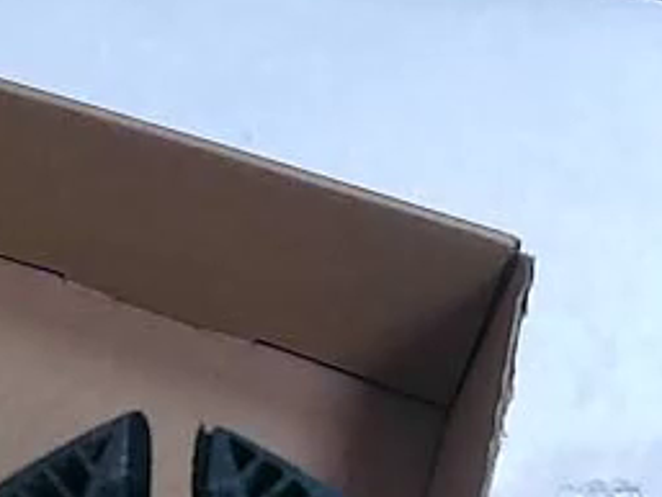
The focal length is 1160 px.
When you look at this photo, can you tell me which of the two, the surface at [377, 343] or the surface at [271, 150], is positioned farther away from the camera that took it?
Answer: surface at [271, 150]
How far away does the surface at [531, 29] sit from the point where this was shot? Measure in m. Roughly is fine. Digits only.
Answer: 0.42
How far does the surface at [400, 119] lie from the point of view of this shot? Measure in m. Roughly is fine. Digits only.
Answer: 0.36
